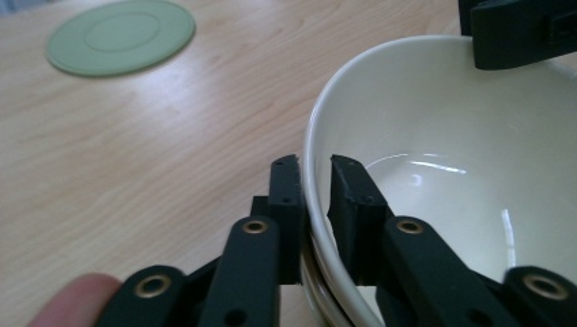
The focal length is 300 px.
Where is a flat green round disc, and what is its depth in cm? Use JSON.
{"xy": [121, 36], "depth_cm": 32.9}
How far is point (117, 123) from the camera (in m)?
0.254
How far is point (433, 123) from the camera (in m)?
0.180
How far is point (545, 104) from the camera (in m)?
0.153
